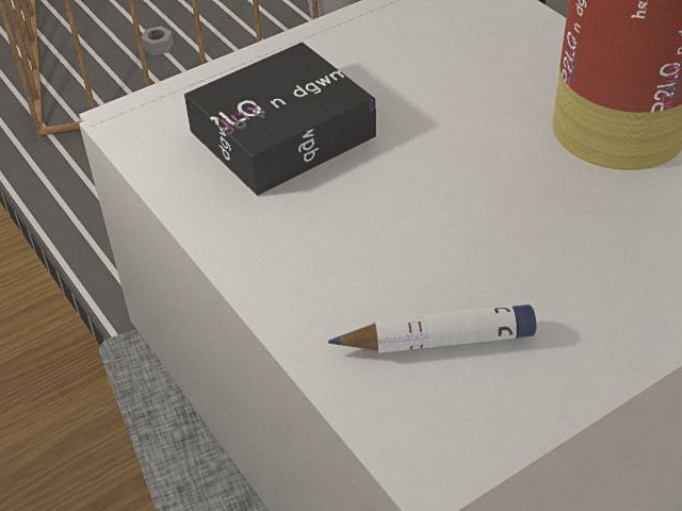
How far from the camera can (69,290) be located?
78.9 centimetres

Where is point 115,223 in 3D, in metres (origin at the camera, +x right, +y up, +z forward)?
(-0.141, 0.020, 0.666)

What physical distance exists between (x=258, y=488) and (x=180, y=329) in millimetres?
108

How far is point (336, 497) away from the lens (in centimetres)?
51.6

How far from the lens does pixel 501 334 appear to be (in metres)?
0.50

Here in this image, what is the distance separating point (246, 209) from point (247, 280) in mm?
53

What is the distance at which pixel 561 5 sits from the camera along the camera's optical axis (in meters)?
1.03

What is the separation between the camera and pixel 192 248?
55.6cm

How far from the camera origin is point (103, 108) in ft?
2.11

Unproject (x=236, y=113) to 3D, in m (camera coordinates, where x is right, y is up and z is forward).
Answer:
(-0.058, 0.079, 0.589)

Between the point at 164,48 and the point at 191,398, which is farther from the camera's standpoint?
the point at 164,48

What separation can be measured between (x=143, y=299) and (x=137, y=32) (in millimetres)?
272

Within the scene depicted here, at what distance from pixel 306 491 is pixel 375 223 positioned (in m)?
0.15

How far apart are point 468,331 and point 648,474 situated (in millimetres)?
142

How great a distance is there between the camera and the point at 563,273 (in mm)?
536

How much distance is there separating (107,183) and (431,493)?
0.978ft

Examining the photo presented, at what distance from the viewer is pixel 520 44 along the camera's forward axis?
0.68 meters

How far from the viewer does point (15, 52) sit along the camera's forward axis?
85.0cm

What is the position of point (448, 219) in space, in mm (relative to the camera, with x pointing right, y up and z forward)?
(57, 19, 566)
